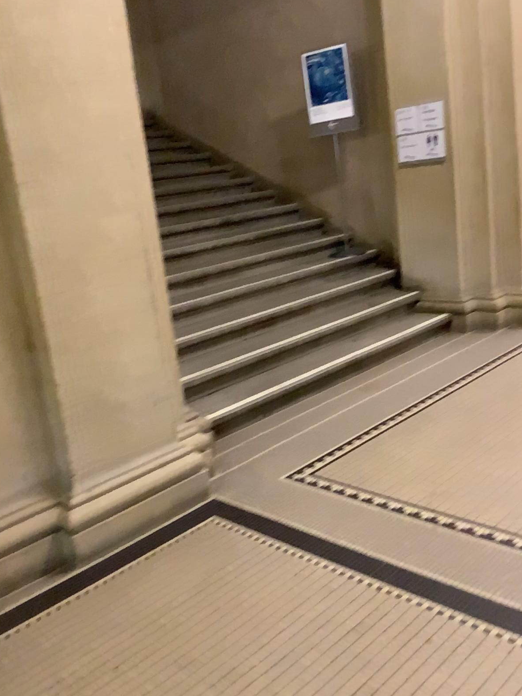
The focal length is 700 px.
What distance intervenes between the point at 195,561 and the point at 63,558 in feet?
1.80

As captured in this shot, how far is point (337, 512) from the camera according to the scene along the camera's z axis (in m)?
3.03

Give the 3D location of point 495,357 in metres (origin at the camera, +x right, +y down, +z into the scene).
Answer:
(1.65, 0.06, 4.92)

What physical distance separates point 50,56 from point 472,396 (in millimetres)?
2967

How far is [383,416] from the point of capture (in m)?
4.08

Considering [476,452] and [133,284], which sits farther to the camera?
[476,452]

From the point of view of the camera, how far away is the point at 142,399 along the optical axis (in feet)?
10.3

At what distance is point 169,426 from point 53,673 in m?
1.25

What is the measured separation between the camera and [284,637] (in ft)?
7.47

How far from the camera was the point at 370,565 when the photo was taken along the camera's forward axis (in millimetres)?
2609

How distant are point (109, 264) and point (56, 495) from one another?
976 millimetres

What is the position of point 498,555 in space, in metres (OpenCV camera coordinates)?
(0.87, 0.75, 2.57)

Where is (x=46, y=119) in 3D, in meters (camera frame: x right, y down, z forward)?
(-0.82, -0.88, 2.65)

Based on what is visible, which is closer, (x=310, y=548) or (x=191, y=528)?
(x=310, y=548)

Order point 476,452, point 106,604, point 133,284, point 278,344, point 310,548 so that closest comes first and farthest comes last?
point 106,604, point 310,548, point 133,284, point 476,452, point 278,344

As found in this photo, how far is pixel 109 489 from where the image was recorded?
298cm

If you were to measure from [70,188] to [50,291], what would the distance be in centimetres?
41

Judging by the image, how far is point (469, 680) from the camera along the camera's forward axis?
200 centimetres

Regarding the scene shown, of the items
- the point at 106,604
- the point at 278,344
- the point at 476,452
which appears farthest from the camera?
the point at 278,344

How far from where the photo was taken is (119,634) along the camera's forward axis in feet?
7.86

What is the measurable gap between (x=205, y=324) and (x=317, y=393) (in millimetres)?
990

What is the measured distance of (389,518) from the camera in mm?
2932

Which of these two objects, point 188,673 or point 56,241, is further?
point 56,241
